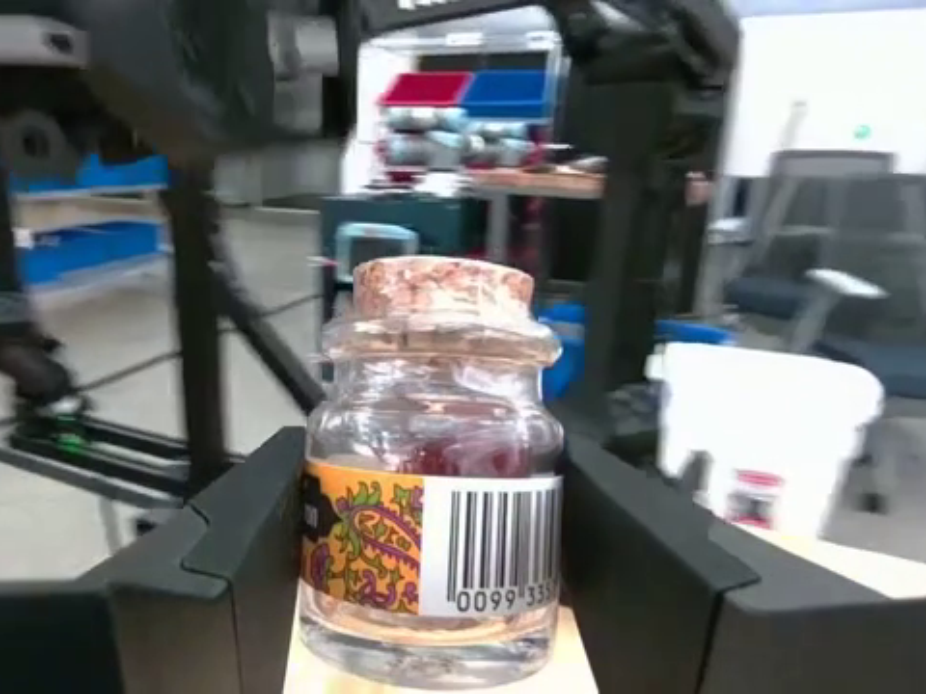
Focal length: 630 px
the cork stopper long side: 0.028 metres
